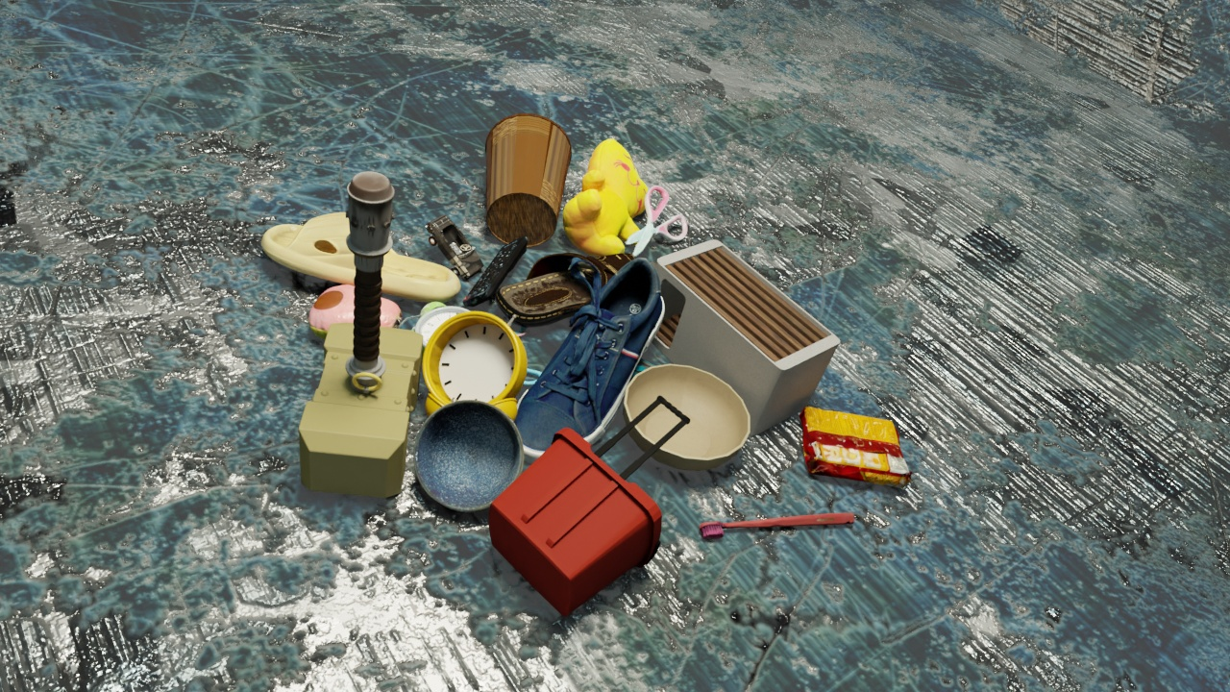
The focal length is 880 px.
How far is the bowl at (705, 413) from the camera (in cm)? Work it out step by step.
Opposite edges: (623, 416), (750, 416)
Physical size across the view ~ 14.9 cm
Size in pixels = 750 - 623 = 127 px
Depth = focal length * physical size / size in pixels = 880 * 14.9 / 127 = 103.2 cm
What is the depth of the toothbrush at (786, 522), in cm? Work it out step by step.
Opposite edges: (699, 531), (855, 520)
Physical size across the view ~ 17.4 cm
Size in pixels = sqrt((855 - 699)**2 + (531 - 520)**2) = 156 px
Depth = focal length * physical size / size in pixels = 880 * 17.4 / 156 = 98.2 cm
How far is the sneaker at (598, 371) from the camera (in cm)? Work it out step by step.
Opposite edges: (652, 265), (531, 457)
Physical size across the view ~ 26.6 cm
Size in pixels = sqrt((652 - 531)**2 + (457 - 265)**2) = 227 px
Depth = focal length * physical size / size in pixels = 880 * 26.6 / 227 = 103.1 cm
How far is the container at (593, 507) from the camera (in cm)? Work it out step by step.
Opposite edges: (522, 576), (685, 414)
Physical size across the view ~ 23.2 cm
Size in pixels = sqrt((685 - 522)**2 + (576 - 414)**2) = 230 px
Depth = focal length * physical size / size in pixels = 880 * 23.2 / 230 = 88.8 cm
